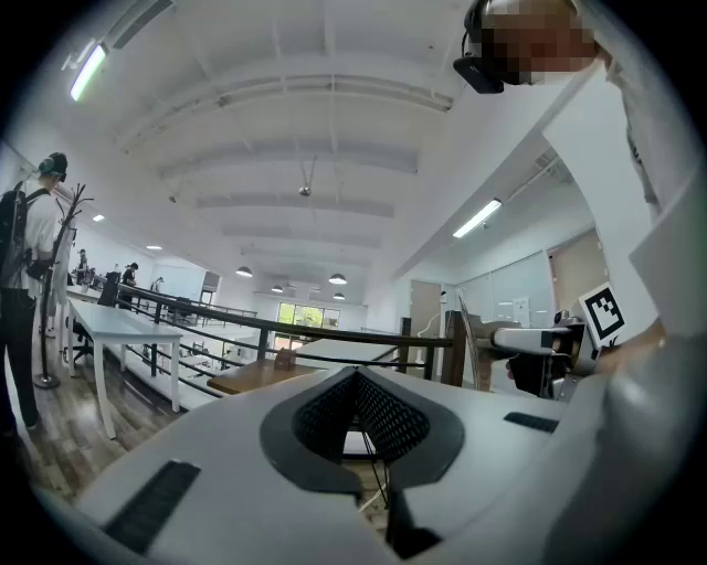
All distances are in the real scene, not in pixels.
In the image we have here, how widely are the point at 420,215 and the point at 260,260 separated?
6.832 meters

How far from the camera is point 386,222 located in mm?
4381

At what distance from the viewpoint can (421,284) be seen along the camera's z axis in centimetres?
437.0

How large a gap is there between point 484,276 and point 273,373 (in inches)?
166.60

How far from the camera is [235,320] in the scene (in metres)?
1.254

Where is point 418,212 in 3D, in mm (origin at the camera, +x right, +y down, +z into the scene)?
(995, -1125, 2404)

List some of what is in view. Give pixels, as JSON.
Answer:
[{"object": "dark railing", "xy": [275, 321]}]

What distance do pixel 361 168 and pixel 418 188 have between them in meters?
1.165

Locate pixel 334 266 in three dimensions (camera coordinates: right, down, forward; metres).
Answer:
(-0.892, -0.768, 7.227)

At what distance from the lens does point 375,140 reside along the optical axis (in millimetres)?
2203

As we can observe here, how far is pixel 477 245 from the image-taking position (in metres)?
3.467

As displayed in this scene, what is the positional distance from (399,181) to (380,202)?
0.770 m

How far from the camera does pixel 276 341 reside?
8053 mm

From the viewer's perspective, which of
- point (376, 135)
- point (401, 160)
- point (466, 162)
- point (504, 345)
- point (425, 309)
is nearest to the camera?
point (504, 345)

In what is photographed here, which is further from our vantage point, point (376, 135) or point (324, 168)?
point (324, 168)

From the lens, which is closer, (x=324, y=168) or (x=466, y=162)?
(x=466, y=162)

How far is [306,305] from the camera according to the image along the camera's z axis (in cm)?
772.3

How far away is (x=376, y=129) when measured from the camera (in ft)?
6.582
